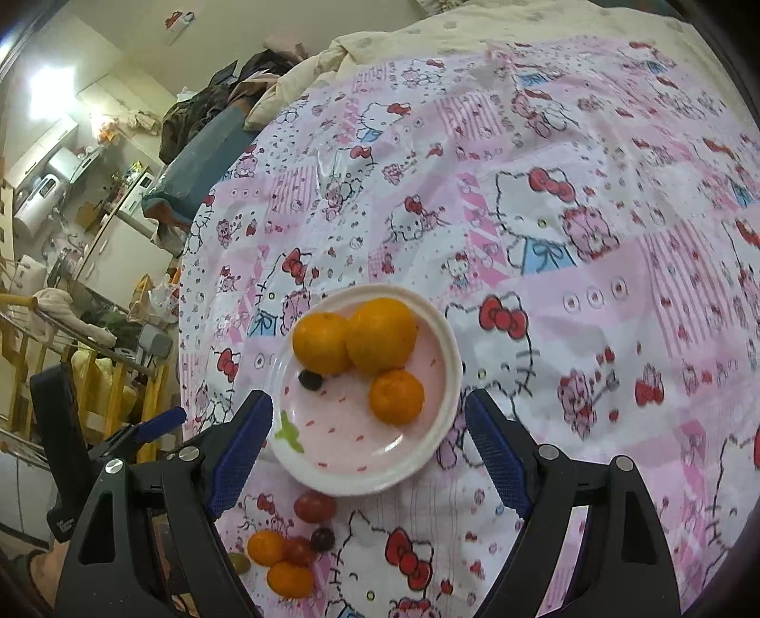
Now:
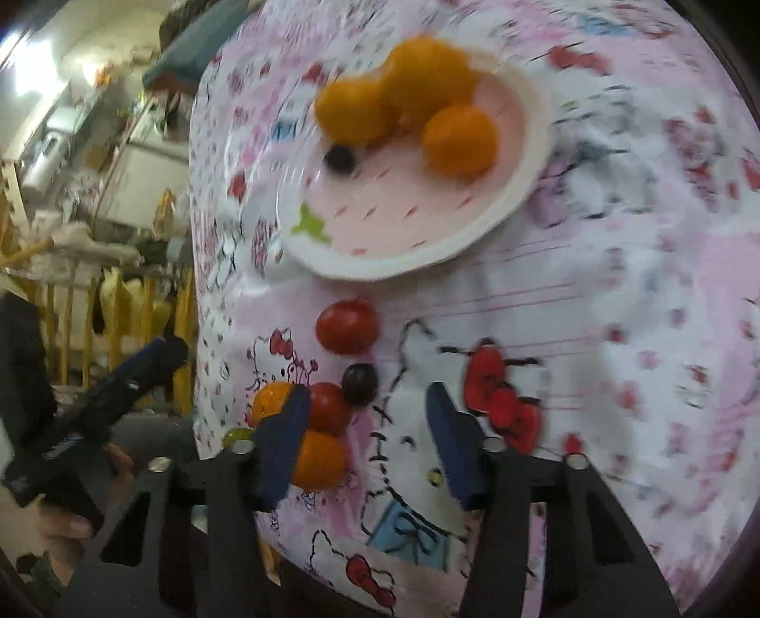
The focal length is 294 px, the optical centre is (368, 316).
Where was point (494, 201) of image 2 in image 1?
[411, 452]
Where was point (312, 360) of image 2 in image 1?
[290, 519]
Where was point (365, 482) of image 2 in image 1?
[326, 595]
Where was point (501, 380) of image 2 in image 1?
[408, 549]
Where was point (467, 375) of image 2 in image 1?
[388, 543]
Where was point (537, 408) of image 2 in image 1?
[428, 565]
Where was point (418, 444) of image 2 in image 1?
[359, 577]
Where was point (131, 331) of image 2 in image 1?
[98, 409]
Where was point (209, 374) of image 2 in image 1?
hidden
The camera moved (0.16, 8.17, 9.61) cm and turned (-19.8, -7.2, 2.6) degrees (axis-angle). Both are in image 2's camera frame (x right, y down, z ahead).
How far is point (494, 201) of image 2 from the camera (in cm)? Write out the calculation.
Same point in image 1: (411, 452)
Lens distortion: too large to triangulate
Estimated depth: about 12.4 cm
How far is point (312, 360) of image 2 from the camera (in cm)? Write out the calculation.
Same point in image 1: (290, 519)
Lens distortion: too large to triangulate
Estimated depth: about 19.8 cm
